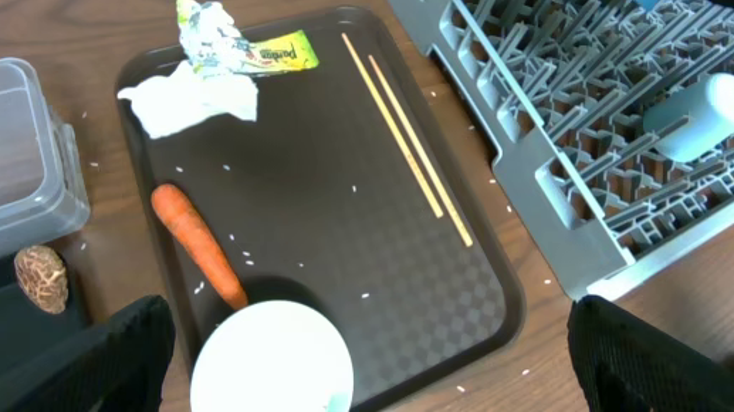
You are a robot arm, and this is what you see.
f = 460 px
To be level with the carrot, the gripper must still advance 10.8 inches.
The off-center distance of the carrot from the gripper centerline is 6.9 inches left.
